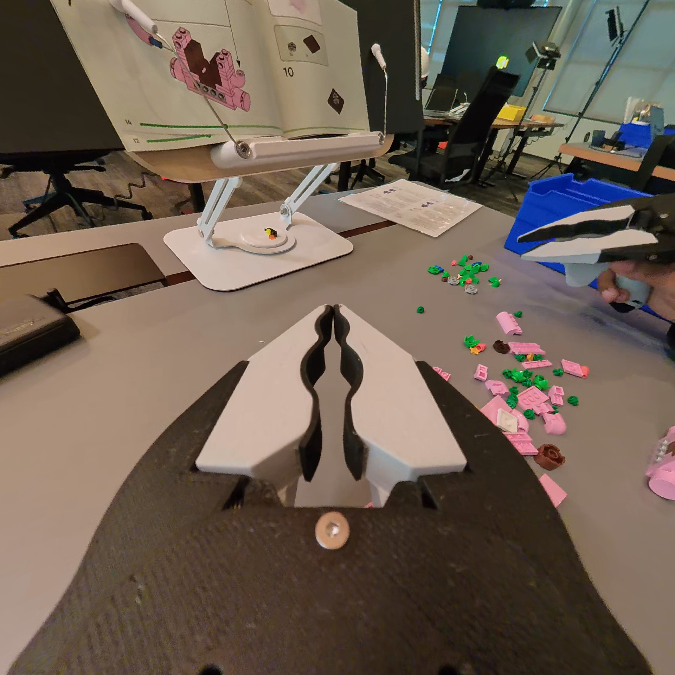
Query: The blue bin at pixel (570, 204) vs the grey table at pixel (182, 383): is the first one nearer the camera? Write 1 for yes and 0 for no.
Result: 0
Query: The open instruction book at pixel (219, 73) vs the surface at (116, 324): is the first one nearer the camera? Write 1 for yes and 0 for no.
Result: 1
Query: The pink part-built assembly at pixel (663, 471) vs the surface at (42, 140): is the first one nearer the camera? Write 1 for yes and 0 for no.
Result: 0
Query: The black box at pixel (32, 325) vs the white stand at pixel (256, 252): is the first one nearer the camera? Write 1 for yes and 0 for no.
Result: 1
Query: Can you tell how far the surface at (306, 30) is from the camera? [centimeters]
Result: Roughly 24.0 cm.
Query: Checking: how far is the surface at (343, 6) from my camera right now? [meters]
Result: Roughly 0.266 m.
